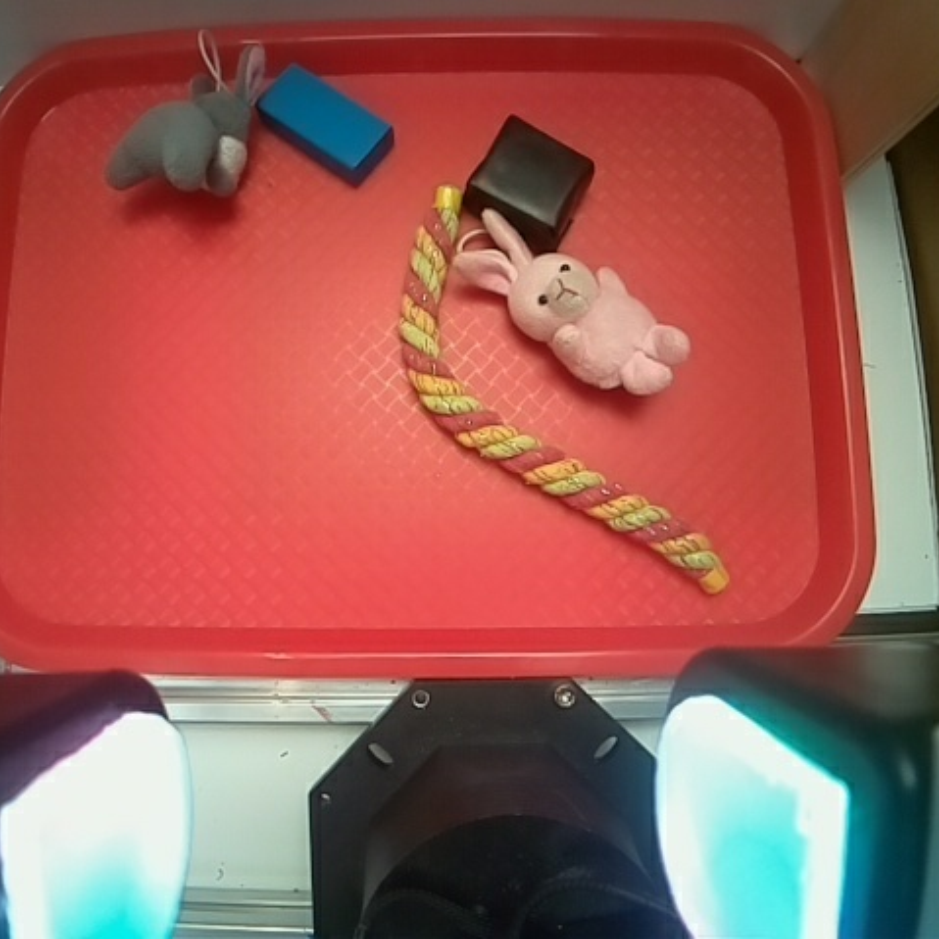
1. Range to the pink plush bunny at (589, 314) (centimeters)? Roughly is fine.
26 centimeters
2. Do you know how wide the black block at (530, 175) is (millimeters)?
48 millimeters
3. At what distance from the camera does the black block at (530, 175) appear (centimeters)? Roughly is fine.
28 centimeters
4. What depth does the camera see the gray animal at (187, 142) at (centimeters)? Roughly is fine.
26 centimeters
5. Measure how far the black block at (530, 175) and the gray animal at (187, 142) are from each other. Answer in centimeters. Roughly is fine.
15 centimeters
